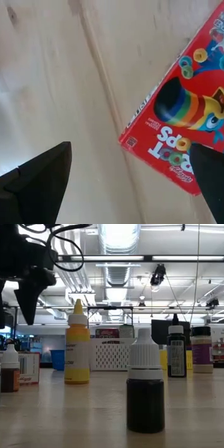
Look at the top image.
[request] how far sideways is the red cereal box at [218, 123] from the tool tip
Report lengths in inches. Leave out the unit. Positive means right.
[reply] 2.4
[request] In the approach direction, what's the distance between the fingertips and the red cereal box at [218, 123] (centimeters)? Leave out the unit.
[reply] 3.1
